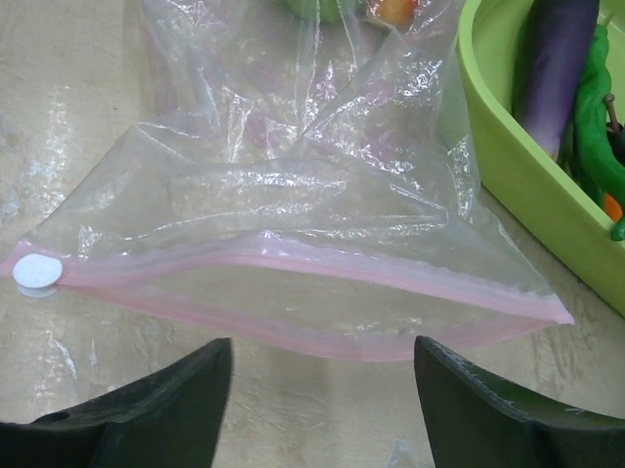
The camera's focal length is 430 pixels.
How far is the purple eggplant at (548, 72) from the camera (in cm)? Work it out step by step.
Physical size ≈ 4.6 cm
Edges: (516, 63), (577, 80)
Size in the image = sqrt((577 - 516)^2 + (80 - 63)^2) = 63 px
Depth = focal length * physical size / size in the image = 430 * 4.6 / 63 = 31.4 cm
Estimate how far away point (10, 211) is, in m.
0.231
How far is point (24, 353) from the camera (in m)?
0.218
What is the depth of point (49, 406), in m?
0.215
